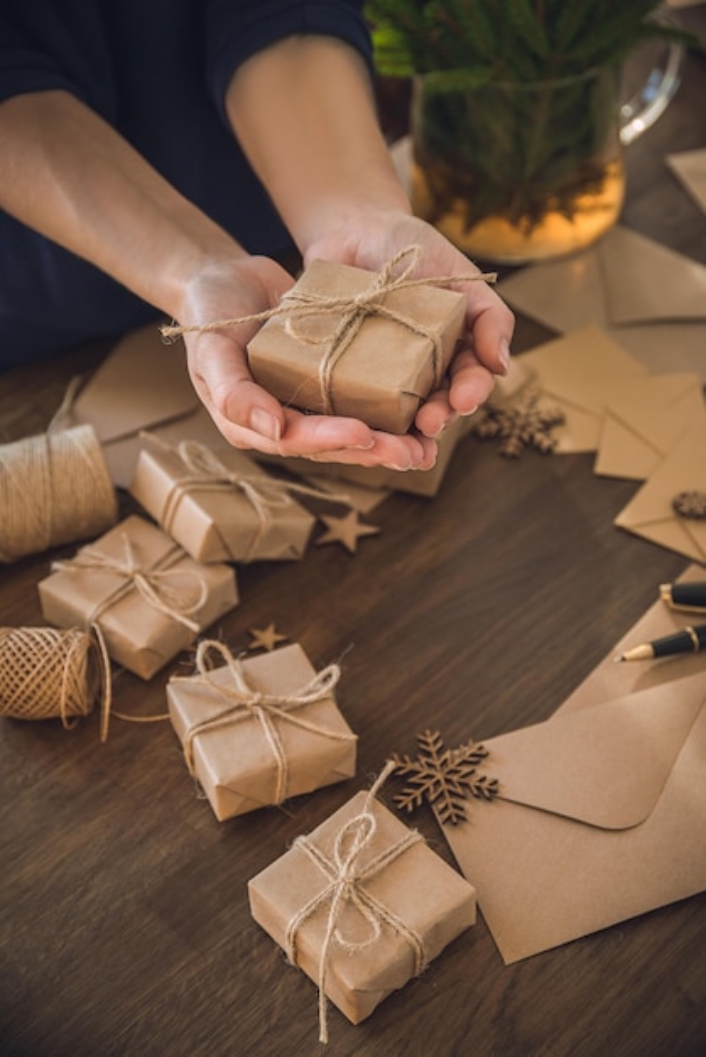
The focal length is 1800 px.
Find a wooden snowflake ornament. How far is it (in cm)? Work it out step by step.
Location: (443, 777)
Opposite edges: (394, 772), (497, 784)
Size in the image = √((497 - 394)² + (784 - 772)²) = 104 px
Real size ≈ 5.0 cm
Distance from the camera = focal length · real size / size in the image = 1800 · 5.0 / 104 = 86.5 cm
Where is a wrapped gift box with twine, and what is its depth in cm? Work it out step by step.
Location: (360, 904)
Opposite edges: (276, 941), (448, 867)
Size in the image = √((448 - 276)² + (941 - 867)²) = 187 px
Real size ≈ 8.3 cm
Distance from the camera = focal length · real size / size in the image = 1800 · 8.3 / 187 = 79.9 cm
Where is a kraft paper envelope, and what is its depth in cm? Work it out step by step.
Location: (142, 401)
Opposite edges: (114, 483), (166, 345)
Size in the image = √((166 - 114)² + (483 - 345)²) = 147 px
Real size ≈ 8.7 cm
Distance from the camera = focal length · real size / size in the image = 1800 · 8.7 / 147 = 106.5 cm
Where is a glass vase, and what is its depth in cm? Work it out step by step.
Location: (517, 162)
Opposite edges: (412, 157), (624, 169)
Size in the image = √((624 - 412)² + (169 - 157)²) = 212 px
Real size ≈ 13.0 cm
Distance from the camera = focal length · real size / size in the image = 1800 · 13.0 / 212 = 110.4 cm
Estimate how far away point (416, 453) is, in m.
0.858
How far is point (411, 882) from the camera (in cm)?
80.6
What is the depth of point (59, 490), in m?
0.958
